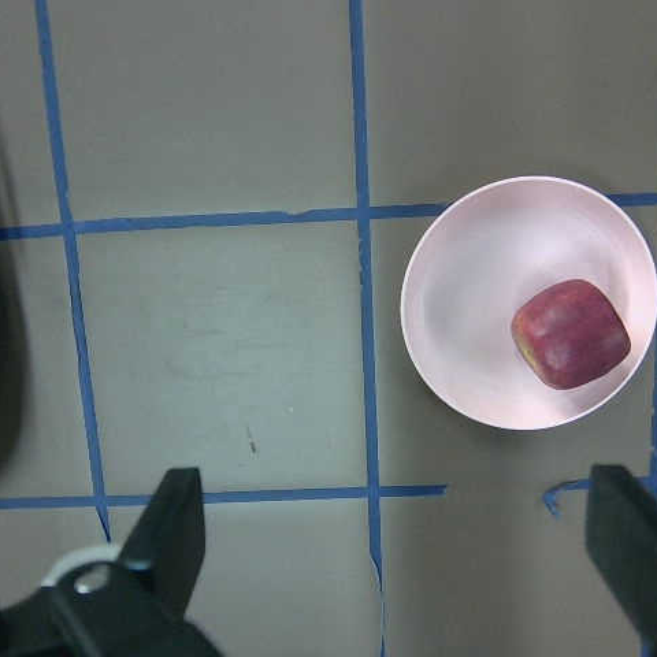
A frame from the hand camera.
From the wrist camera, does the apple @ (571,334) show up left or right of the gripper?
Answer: Going by the photo, right.
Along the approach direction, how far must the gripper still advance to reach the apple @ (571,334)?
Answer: Roughly 0.281m ahead of the tips.
